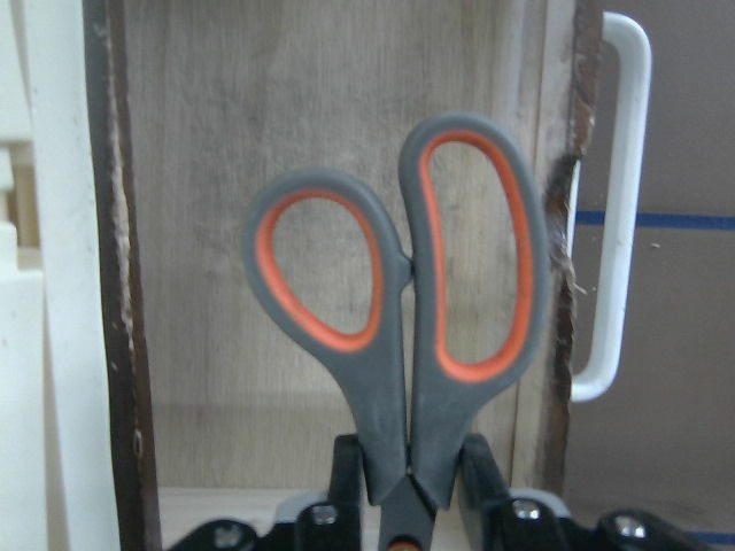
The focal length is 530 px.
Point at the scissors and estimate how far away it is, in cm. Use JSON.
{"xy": [409, 471], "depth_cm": 14.6}
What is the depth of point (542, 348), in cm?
21.1
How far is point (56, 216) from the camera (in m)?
0.154
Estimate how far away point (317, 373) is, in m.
0.270
